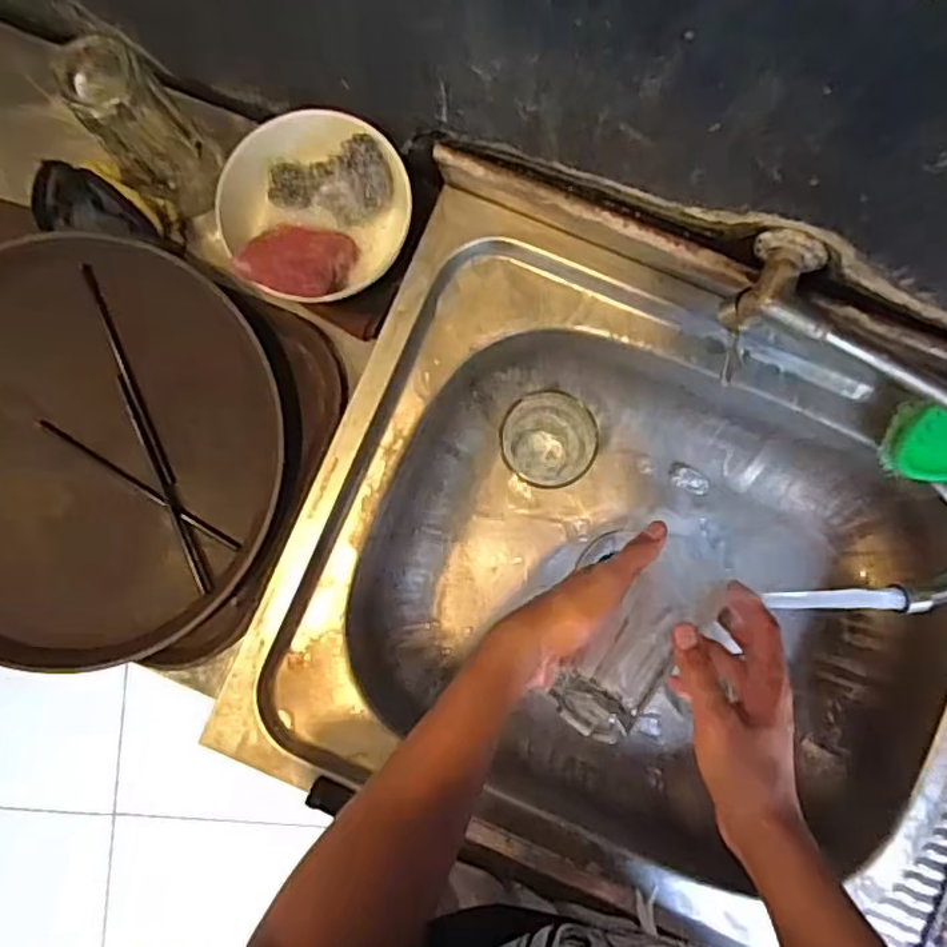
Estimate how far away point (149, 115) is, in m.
0.562
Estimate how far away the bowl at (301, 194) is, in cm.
59.3
